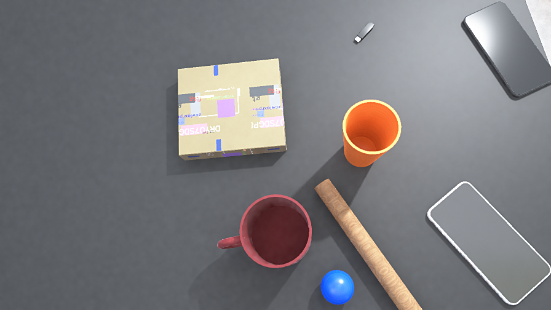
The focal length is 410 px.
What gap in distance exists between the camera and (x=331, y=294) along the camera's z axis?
0.514 metres

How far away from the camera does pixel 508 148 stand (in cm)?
58.0

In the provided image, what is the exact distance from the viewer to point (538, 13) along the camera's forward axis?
5.251ft

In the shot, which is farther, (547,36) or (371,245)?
(547,36)

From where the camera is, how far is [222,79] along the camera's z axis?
61.1 centimetres

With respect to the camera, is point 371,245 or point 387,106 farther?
point 371,245

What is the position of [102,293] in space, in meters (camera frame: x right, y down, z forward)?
(-0.244, 0.195, 0.577)

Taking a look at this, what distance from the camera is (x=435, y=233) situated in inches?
22.04

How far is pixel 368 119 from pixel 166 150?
0.993 ft

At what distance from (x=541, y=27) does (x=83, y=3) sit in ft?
5.370

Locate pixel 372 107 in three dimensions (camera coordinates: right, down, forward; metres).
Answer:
(0.121, -0.059, 0.510)

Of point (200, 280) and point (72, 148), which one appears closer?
point (200, 280)

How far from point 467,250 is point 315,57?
13.88 inches

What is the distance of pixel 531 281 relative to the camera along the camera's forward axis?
52.7 cm

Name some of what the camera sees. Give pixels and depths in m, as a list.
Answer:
- cup (369, 131): 0.577 m
- phone (508, 49): 0.609 m
- mug (273, 232): 0.575 m
- plug (364, 32): 0.638 m

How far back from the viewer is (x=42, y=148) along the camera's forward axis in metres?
0.642

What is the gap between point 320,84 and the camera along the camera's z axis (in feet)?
2.065

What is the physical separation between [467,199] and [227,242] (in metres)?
0.329
